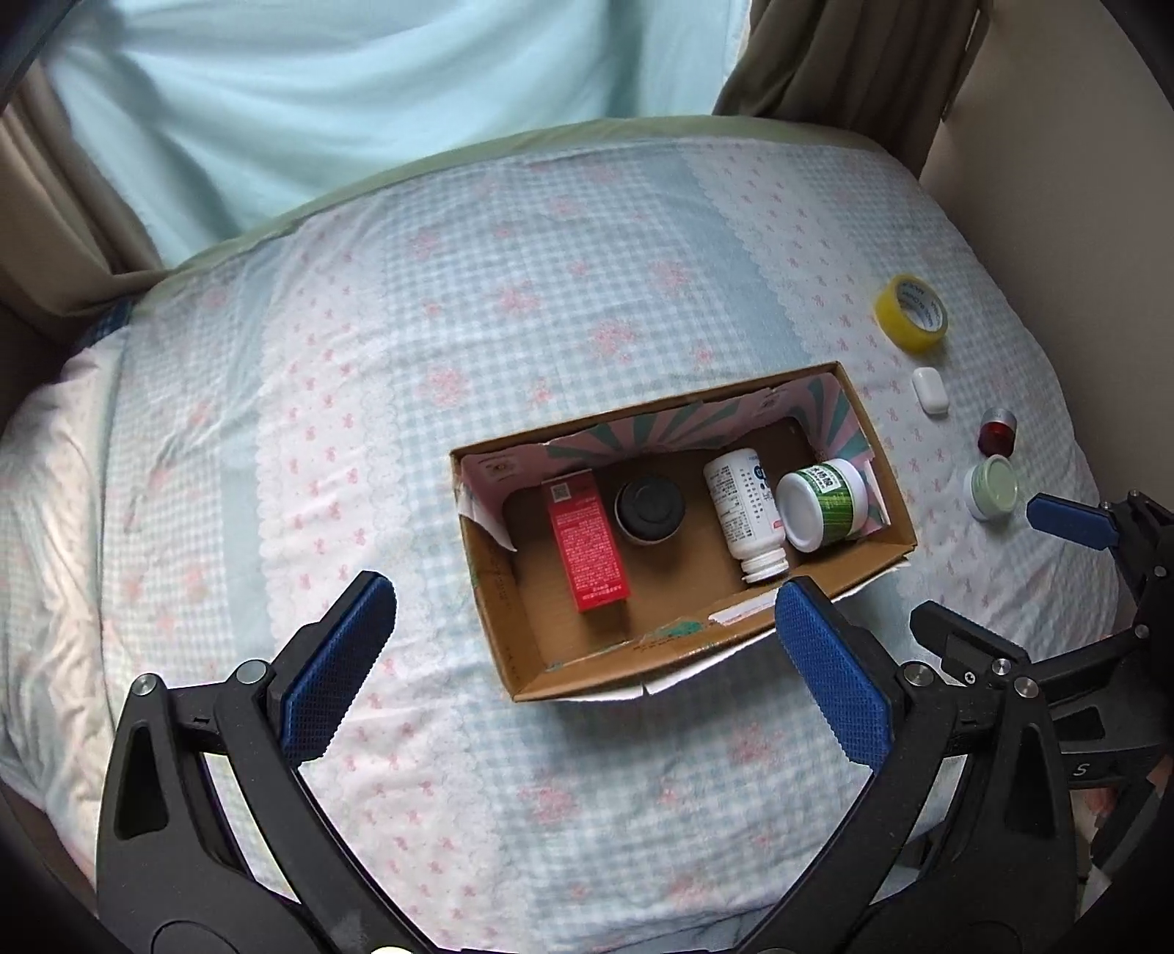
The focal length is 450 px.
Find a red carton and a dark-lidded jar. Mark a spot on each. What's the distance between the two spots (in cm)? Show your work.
Red carton: at (588, 545), depth ≈ 33.4 cm
Dark-lidded jar: at (649, 508), depth ≈ 33.9 cm
Offset in the image plane ≈ 5.3 cm
Depth offset = 33.9 − 33.4 = 0.5 cm
Straight-line distance = √(offset in the image plane² + depth offset²) = √(5.3² + 0.5²) = 5.3 cm
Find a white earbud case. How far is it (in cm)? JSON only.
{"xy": [930, 391], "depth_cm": 40.9}
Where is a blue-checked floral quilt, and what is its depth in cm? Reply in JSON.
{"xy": [514, 293], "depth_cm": 46.1}
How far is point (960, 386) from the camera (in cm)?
42.6
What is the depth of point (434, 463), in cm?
40.0
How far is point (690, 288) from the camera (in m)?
0.46
